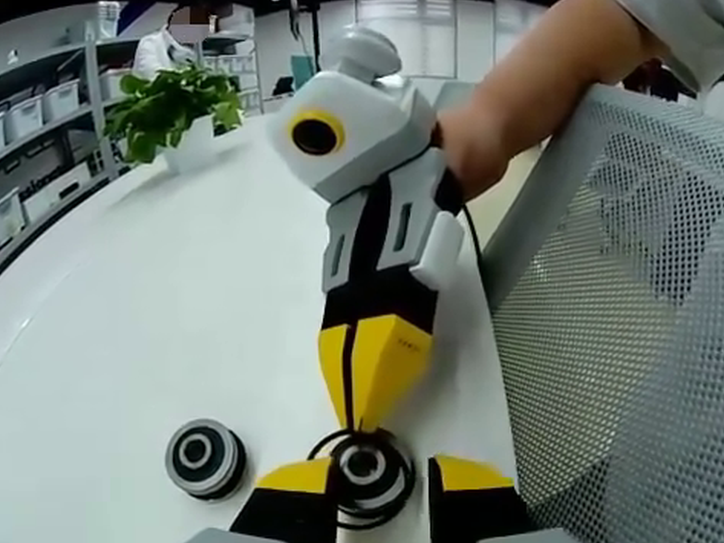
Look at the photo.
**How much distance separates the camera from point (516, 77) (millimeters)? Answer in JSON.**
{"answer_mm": 191}

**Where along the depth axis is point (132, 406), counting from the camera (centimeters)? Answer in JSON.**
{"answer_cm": 16.8}

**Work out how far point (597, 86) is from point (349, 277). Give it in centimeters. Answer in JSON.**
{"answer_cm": 23.4}

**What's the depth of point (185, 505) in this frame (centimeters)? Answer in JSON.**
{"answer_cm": 11.6}

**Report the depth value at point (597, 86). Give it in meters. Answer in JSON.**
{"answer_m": 0.168}

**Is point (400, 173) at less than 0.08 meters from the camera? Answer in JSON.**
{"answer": false}

